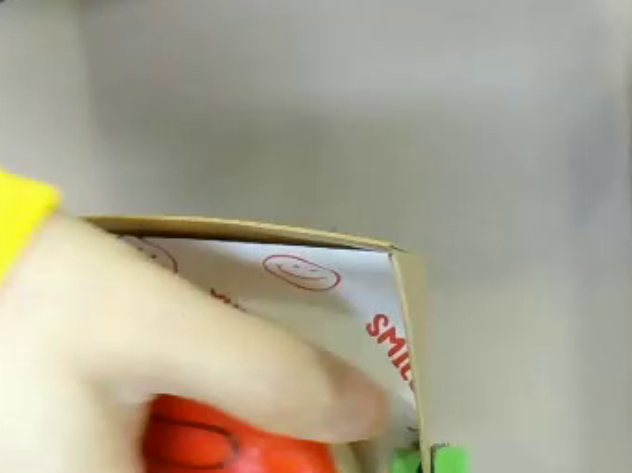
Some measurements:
Compute the depth difference, the surface at [498, 122] minus the box @ [296, 265]. Use metres. Reply in plain English.
Answer:
Relative to the box @ [296, 265], the surface at [498, 122] is further back by 0.143 m.
What is the direct line distance between the surface at [437, 156] and the box @ [296, 265]? Use metres. Reply in plain English.
Answer:
Between the surface at [437, 156] and the box @ [296, 265], the distance is 0.166 m.
Taking 0.4 m as the threshold, is the surface at [488, 117] beyond it from the camera? Reply YES or NO.
Answer:
NO
